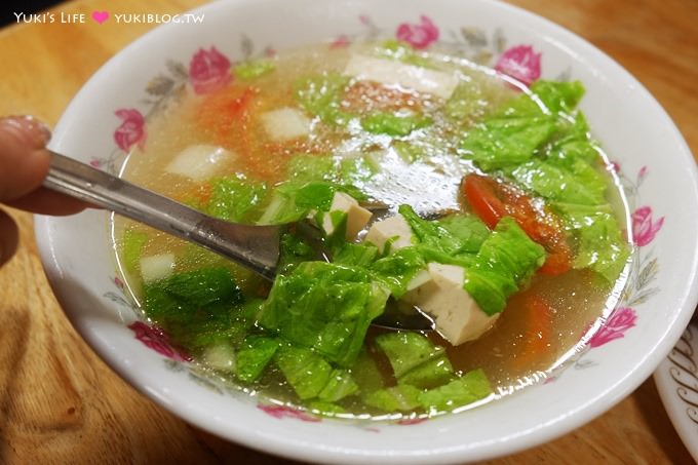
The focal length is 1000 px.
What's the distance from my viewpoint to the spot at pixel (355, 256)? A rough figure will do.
30 cm.
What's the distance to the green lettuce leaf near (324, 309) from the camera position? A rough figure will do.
29 cm.
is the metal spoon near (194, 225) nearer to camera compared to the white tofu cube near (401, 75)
Yes.
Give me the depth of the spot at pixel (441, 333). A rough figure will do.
30 cm.
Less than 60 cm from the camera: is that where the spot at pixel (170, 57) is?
Yes.
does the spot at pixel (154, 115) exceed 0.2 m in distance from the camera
Yes.
